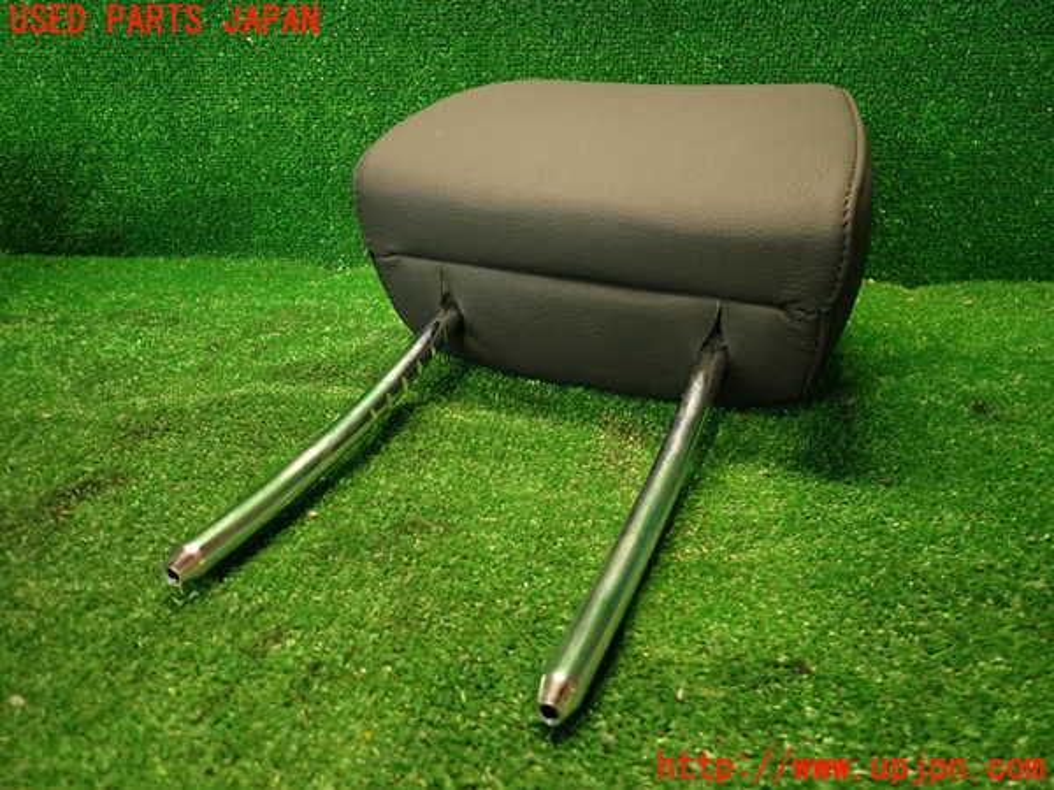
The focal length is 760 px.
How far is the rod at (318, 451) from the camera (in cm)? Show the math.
Endpoints: (170, 585), (459, 319)
Actual span ≈ 17.9 cm
Apparent span = sqrt((459 - 170)^2 + (585 - 319)^2) = 393 px
Depth = focal length * actual span / apparent span = 760 * 17.9 / 393 = 34.6 cm
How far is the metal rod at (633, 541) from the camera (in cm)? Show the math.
Endpoints: (724, 359), (545, 723)
Actual span ≈ 15.5 cm
Apparent span = sqrt((724 - 545)^2 + (723 - 359)^2) = 406 px
Depth = focal length * actual span / apparent span = 760 * 15.5 / 406 = 29.0 cm
